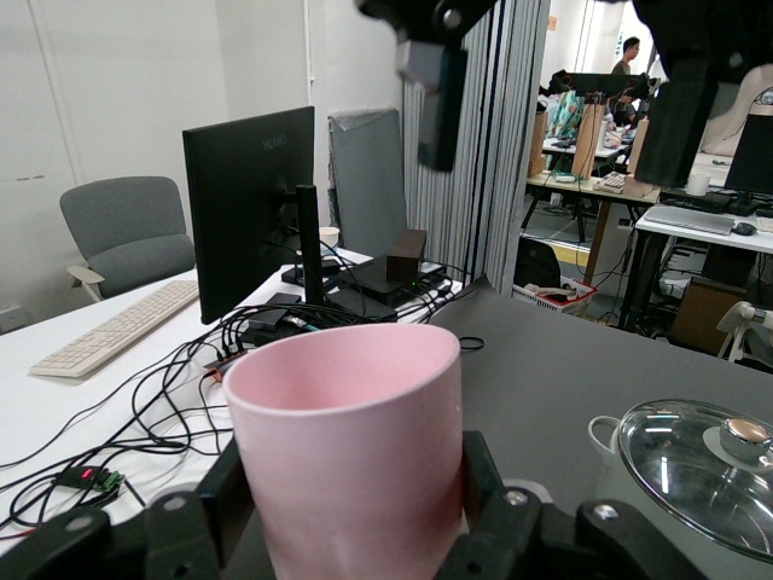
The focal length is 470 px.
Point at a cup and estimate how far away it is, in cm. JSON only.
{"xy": [352, 459], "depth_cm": 11.0}
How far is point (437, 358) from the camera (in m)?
0.150
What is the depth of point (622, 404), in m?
0.853
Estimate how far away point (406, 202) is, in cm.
272.4
